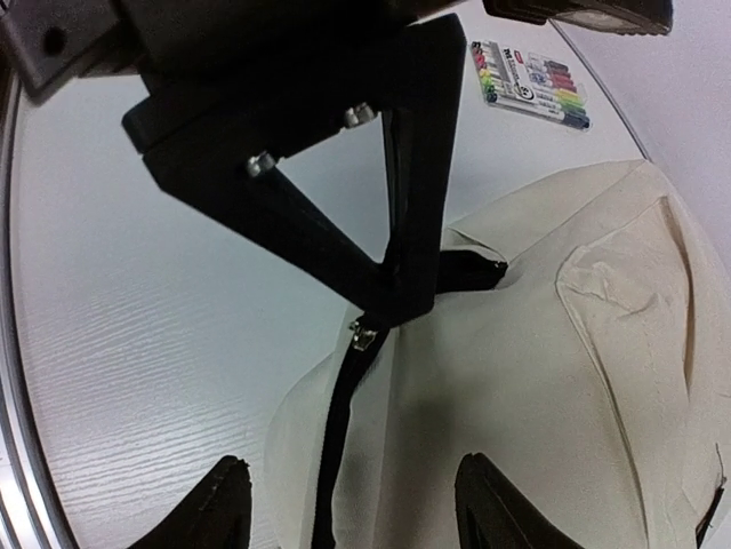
Q: please estimate depth for the spot at pixel (509, 189)
A: The estimated depth of the spot at pixel (509, 189) from the camera is 33.9 cm.
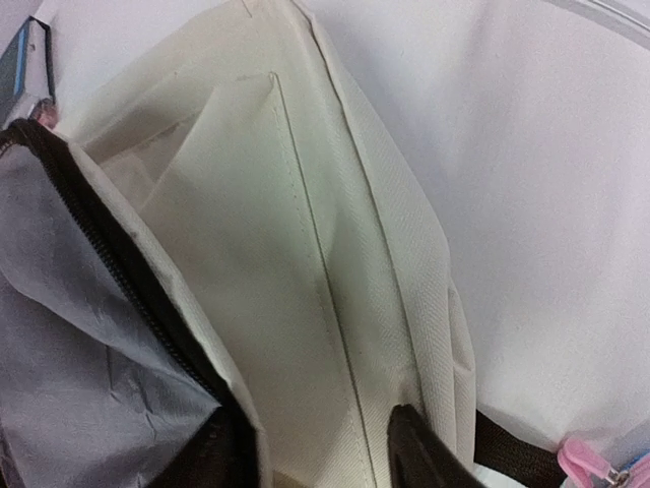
Q: please estimate depth for the spot at pixel (245, 31)
A: The estimated depth of the spot at pixel (245, 31) from the camera is 14.8 cm.
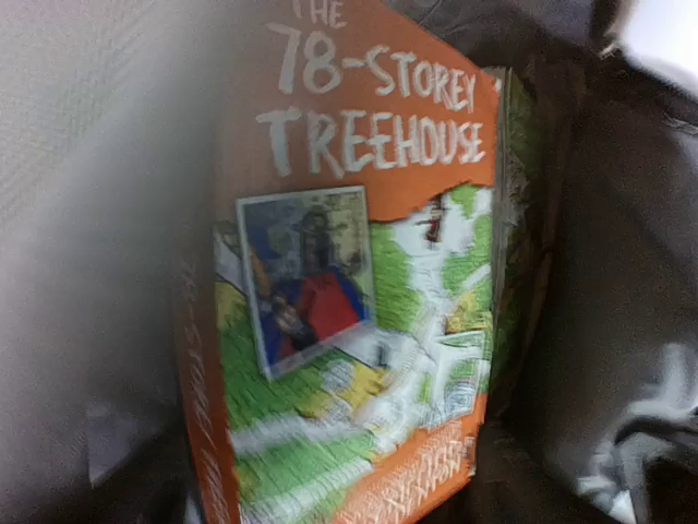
Q: please estimate depth for the spot at pixel (231, 110)
A: The estimated depth of the spot at pixel (231, 110) from the camera is 7.1 cm.
